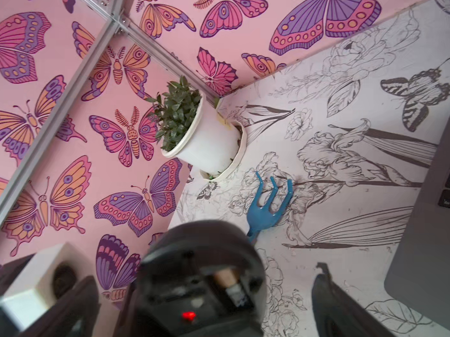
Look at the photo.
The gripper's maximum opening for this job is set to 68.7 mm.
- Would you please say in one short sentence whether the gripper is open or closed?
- The gripper appears to be open.
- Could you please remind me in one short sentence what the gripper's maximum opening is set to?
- The maximum opening is set to 68.7 mm.
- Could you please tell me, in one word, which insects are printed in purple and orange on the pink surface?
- Butterflies.
- Check the distance from my fingertips to the blue hand rake @ (x=267, y=203). Roughly is fine. Answer in a sentence.
- The gap between the jaw tips and the blue hand rake @ (x=267, y=203) is about 0.31 meters.
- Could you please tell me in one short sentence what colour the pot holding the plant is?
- The pot is white.
- Which side of the fingers is the white potted plant @ (x=194, y=133) on, and how far over? Roughly is fine. Answer in a sentence.
- The left/right gap between the gripper fingers and the white potted plant @ (x=194, y=133) measures 0.02 meters left.
- How deep is the white potted plant @ (x=194, y=133) relative to the fingertips, in the gripper's pointing direction? Roughly is fine. Answer in a sentence.
- In the pointing direction, the distance still to close between the jaws and the white potted plant @ (x=194, y=133) is 0.37 meters.
